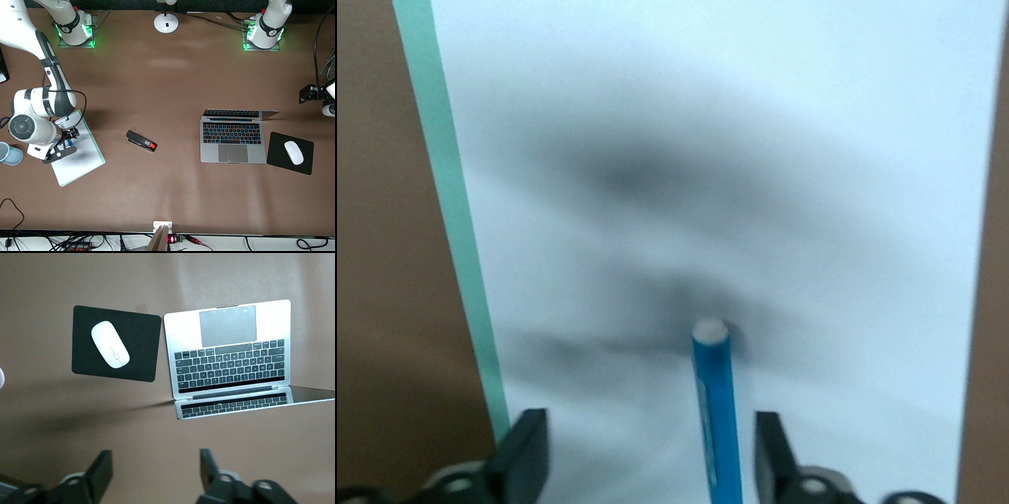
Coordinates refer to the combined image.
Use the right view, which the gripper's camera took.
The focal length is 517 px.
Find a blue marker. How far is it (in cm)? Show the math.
Position in the image: (717, 440)
Edges: (703, 443), (739, 440)
Size in the image = √((739 − 703)² + (443 − 440)²) = 36 px
True size ≈ 1.6 cm
Depth = focal length × true size / size in the image = 517 × 1.6 / 36 = 23.0 cm
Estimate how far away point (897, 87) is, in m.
0.20
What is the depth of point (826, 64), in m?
0.20
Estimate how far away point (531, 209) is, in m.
0.21
